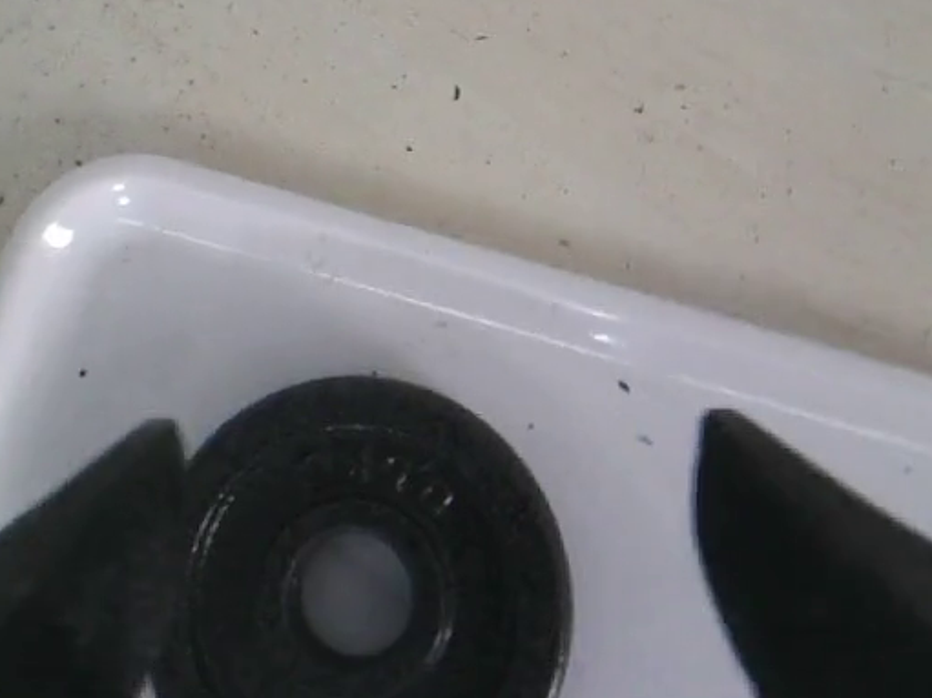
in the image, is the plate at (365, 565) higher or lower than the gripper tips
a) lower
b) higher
a) lower
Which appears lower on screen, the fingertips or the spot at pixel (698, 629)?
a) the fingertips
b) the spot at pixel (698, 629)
b) the spot at pixel (698, 629)
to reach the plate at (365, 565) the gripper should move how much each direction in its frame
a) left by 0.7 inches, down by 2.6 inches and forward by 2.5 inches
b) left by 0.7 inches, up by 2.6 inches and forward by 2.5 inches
a) left by 0.7 inches, down by 2.6 inches and forward by 2.5 inches
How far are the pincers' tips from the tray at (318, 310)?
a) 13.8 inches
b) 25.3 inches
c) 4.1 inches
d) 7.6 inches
c) 4.1 inches
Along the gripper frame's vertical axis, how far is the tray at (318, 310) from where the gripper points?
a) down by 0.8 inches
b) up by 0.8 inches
a) down by 0.8 inches
